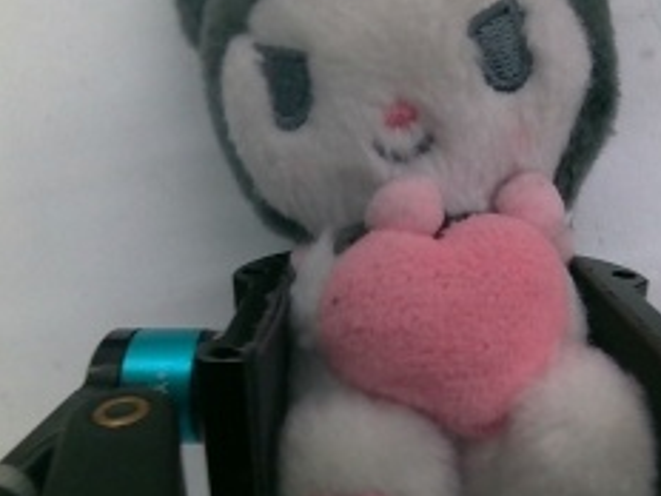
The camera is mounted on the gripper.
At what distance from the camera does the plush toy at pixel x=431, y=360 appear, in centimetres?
5.7 centimetres.
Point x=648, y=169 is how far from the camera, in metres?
0.119 metres.
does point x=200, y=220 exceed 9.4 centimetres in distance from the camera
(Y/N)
Y.
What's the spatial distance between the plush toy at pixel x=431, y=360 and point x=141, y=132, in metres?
0.100 metres.
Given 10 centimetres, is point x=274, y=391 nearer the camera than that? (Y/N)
Y.
